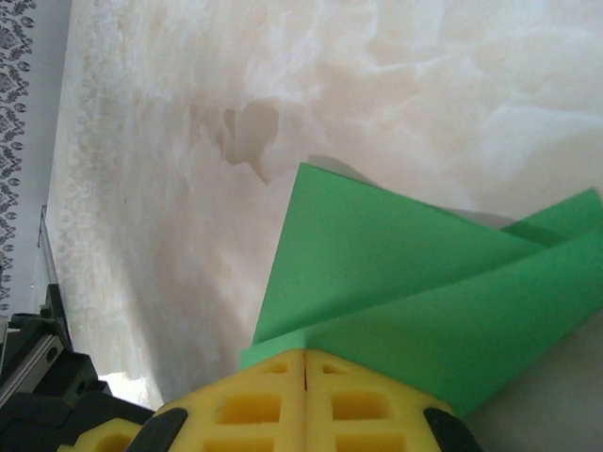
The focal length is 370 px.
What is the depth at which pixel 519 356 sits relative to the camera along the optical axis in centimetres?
6.5

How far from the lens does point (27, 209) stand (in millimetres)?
603

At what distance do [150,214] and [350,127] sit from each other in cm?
15.6

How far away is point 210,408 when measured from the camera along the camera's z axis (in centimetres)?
6.4

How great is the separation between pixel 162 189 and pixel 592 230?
0.19 meters

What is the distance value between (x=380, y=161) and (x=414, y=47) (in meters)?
0.03

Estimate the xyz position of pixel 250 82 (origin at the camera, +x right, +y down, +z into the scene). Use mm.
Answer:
(-20, -56, 141)

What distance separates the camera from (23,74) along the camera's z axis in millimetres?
523

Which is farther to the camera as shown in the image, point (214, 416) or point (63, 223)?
point (63, 223)

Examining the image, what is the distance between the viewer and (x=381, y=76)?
94mm

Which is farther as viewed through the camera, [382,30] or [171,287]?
[171,287]

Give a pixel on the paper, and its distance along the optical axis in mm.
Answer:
[415,282], 80 mm

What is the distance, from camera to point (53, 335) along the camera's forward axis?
15.2 centimetres

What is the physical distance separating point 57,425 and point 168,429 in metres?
0.09

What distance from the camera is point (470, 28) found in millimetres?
76

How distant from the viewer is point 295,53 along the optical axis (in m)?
0.12

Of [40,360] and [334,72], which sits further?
[40,360]

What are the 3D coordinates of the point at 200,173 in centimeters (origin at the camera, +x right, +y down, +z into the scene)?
(-4.6, -2.6, 17.0)
